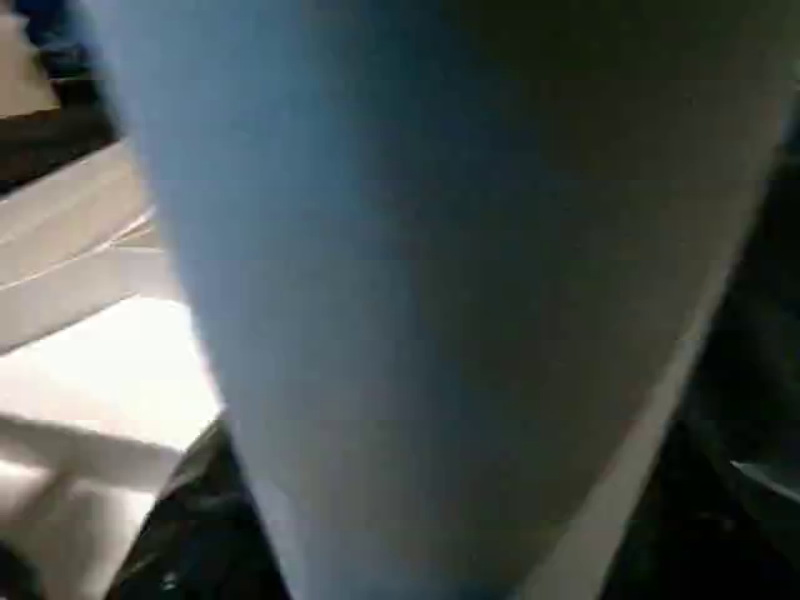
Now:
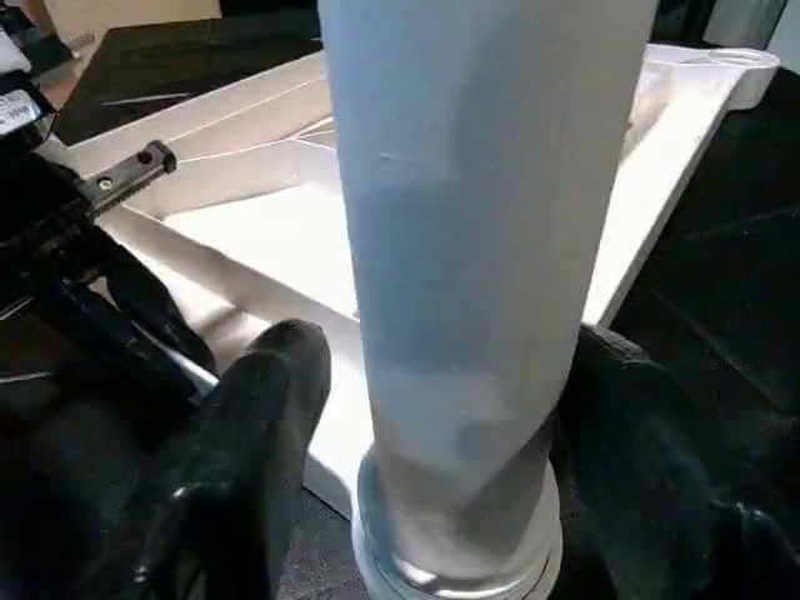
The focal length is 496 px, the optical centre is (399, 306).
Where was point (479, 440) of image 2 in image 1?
moved
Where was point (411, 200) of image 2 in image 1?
moved
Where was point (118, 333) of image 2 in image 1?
out of view
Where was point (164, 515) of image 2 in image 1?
on the gripper
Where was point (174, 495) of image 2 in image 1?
on the gripper
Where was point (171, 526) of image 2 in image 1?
on the gripper
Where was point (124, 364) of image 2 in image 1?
out of view
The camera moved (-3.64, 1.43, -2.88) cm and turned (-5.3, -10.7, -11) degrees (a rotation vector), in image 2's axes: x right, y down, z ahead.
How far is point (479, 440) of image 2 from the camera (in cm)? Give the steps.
Match in image 1: it moved, so can't triangulate
Depth ≈ 7.2 cm
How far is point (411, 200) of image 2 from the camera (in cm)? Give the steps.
Match in image 1: it moved, so can't triangulate
Depth ≈ 5.4 cm
